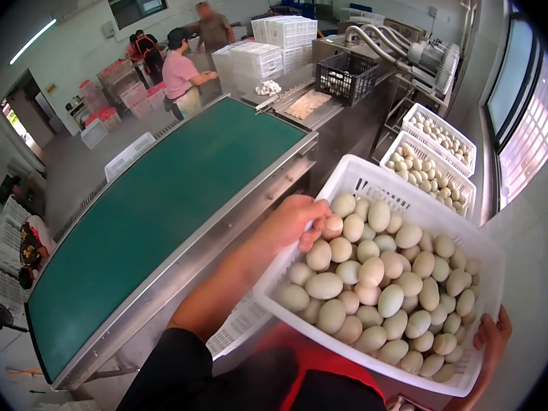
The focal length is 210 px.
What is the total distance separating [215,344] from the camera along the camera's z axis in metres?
1.050

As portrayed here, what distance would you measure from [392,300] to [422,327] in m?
0.087

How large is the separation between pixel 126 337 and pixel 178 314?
887 mm

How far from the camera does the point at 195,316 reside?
299mm

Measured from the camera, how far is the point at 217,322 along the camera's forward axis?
33.0 cm

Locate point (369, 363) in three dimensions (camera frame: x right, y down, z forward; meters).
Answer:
(0.133, 0.212, 0.204)

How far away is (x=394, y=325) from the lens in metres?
0.275

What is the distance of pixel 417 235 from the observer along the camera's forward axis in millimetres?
346

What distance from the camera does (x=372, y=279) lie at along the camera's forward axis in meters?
0.309

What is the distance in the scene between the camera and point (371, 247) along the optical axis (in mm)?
350

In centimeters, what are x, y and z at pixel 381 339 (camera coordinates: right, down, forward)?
(18.0, 21.9, 26.0)

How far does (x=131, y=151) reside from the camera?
134.7cm

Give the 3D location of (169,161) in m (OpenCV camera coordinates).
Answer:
(-0.606, -0.260, 1.105)

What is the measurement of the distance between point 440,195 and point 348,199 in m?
0.670

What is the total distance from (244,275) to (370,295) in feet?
0.711

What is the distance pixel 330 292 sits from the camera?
0.297 meters
